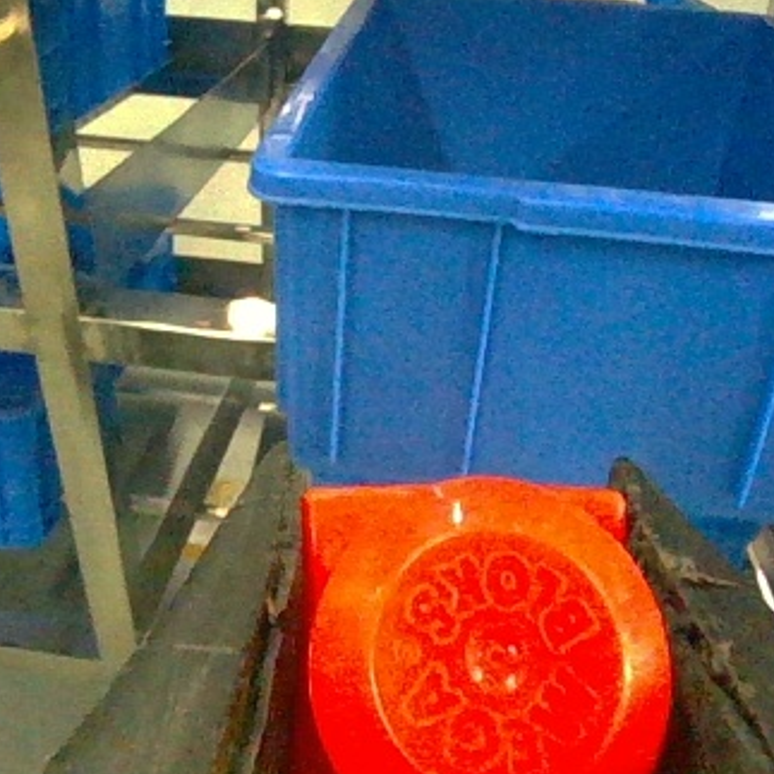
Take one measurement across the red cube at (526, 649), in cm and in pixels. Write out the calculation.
Real size ≈ 2.8 cm
Edges: (305, 649), (669, 649)
Size in pixels = 669 − 305 = 364 px
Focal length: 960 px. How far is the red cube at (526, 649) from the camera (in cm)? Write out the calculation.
Distance = focal length × real size ÷ size in pixels = 960 × 2.8 ÷ 364 = 7.4 cm
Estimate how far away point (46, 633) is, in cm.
92.3
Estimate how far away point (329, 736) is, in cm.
7.2
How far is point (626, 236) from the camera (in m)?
0.407
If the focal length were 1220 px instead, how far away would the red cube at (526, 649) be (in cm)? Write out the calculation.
Distance = focal length × real size ÷ size in pixels = 1220 × 2.8 ÷ 364 = 9.4 cm
